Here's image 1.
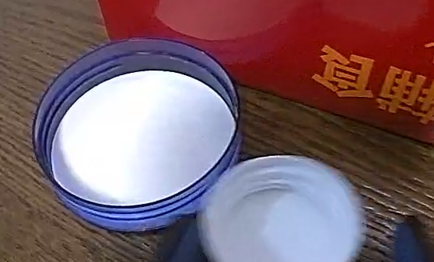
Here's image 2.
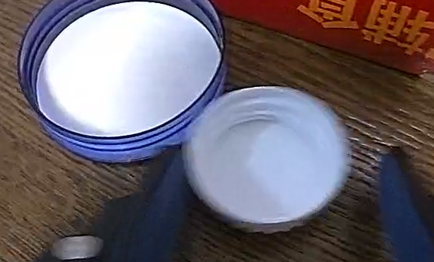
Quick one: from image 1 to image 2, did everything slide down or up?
Up
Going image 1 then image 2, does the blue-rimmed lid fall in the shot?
No
